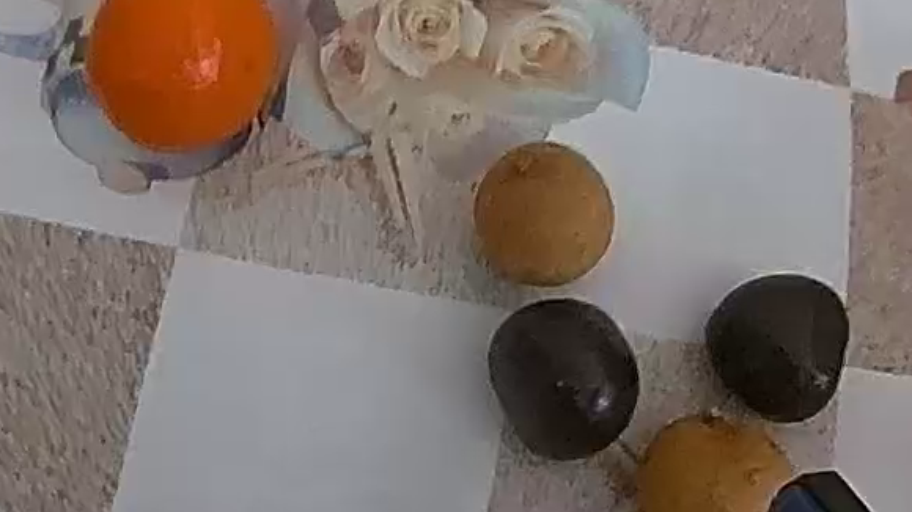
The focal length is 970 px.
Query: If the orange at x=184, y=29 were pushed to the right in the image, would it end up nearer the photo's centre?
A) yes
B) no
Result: A
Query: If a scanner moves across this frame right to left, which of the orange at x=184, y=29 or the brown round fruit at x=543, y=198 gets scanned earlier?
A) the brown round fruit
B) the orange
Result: A
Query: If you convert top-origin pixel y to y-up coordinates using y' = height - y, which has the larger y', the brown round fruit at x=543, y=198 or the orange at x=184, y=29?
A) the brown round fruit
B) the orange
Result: B
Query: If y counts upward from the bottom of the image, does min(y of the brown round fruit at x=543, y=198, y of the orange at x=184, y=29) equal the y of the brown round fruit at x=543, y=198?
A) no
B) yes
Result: B
